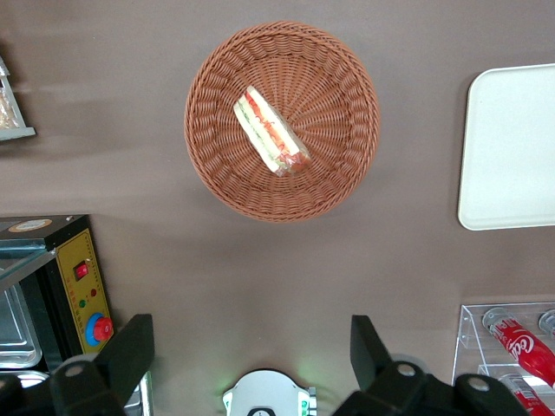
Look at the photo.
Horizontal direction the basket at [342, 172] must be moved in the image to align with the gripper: left.
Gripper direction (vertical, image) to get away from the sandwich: down.
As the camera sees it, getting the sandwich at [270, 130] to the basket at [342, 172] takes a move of 11.4 centimetres to the right, 4.9 centimetres down and 8.1 centimetres forward.
